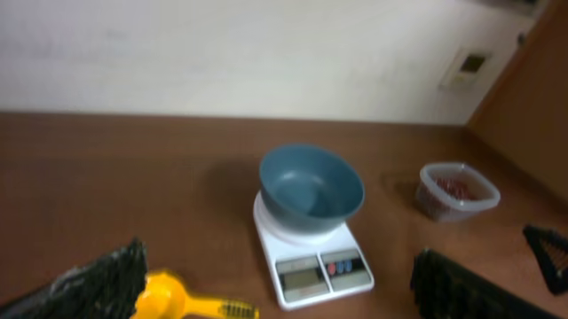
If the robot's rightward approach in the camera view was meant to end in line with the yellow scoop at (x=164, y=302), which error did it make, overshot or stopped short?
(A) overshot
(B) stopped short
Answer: (A)
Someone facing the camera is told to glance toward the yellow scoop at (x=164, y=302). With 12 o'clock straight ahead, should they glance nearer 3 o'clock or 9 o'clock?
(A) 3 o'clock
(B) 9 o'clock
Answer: (A)
